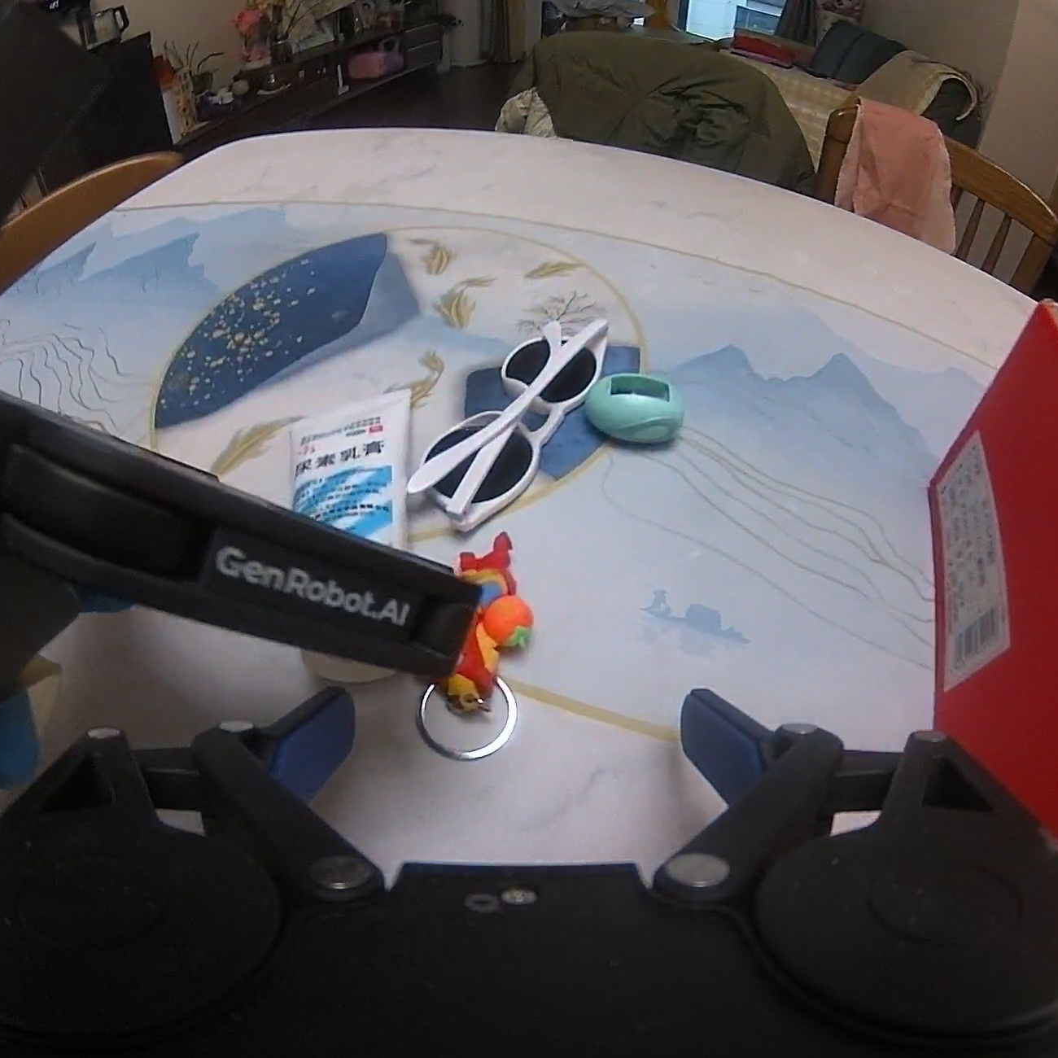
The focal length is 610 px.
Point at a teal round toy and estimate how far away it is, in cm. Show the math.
Location: (640, 409)
Edge pixels: (587, 396), (682, 419)
Size in the image = √((682 - 587)² + (419 - 396)²) = 98 px
True size ≈ 3.8 cm
Depth = focal length · true size / size in the image = 610 · 3.8 / 98 = 23.7 cm
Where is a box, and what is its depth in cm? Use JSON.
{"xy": [1020, 626], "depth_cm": 13.8}
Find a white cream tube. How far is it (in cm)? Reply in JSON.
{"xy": [346, 453], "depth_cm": 21.0}
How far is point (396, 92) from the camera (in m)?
2.98
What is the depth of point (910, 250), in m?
0.38
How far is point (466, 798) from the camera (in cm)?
16.5
